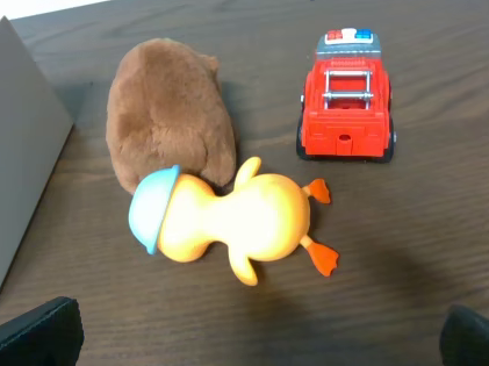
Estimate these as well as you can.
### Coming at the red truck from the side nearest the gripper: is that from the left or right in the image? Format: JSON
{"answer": "left"}

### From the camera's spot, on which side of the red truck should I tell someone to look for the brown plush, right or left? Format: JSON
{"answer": "left"}

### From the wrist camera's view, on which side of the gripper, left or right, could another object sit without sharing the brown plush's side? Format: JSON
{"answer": "right"}

